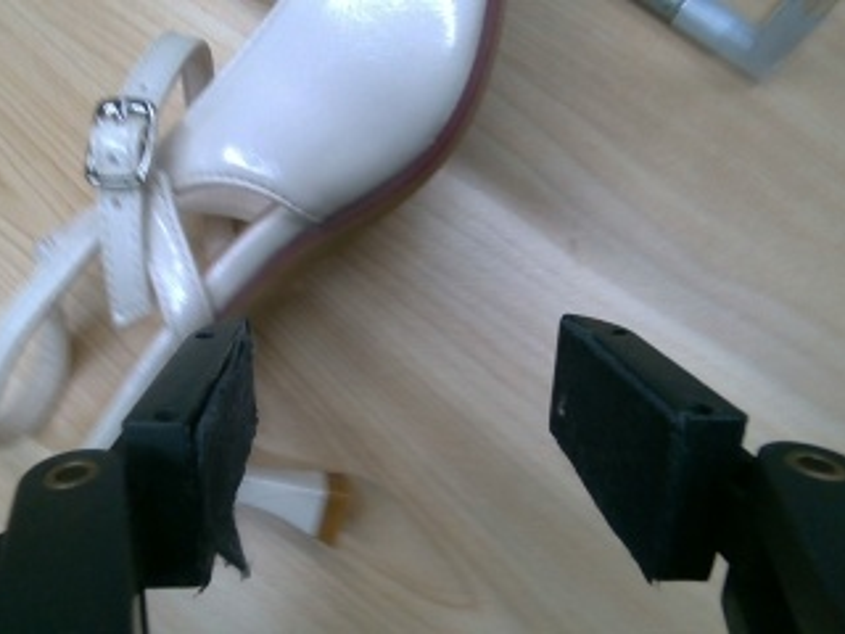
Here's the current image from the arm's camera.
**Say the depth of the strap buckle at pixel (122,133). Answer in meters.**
roughly 0.107 m

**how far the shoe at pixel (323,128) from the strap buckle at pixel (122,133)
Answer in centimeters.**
roughly 3.8 cm

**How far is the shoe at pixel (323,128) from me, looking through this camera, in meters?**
roughly 0.114 m

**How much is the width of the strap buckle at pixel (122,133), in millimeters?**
roughly 12 mm

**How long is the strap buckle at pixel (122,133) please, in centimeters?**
roughly 1.8 cm

